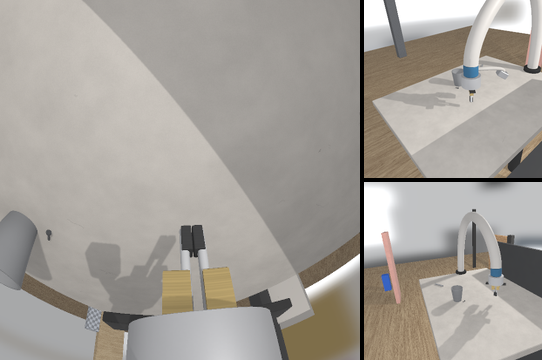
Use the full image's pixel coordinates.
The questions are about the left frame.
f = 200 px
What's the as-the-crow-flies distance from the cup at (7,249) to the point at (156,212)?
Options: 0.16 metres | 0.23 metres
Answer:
0.16 metres
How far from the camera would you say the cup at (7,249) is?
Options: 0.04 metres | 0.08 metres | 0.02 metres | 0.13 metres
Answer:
0.13 metres
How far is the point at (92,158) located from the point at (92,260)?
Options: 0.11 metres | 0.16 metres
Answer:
0.16 metres
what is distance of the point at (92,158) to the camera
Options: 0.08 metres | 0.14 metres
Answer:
0.14 metres
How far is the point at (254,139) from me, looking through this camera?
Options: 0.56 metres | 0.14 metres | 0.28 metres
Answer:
0.14 metres
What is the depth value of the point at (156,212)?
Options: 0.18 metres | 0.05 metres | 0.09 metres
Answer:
0.18 metres
